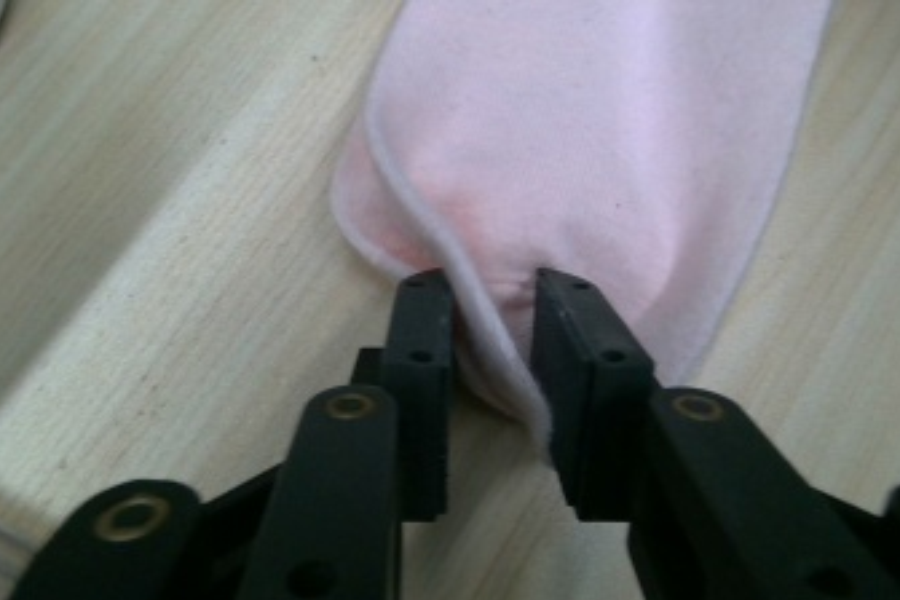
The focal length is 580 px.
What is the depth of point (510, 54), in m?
0.111
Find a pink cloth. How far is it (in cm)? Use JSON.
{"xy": [571, 137], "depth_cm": 11.0}
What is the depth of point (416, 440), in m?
0.074
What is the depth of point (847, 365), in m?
0.120
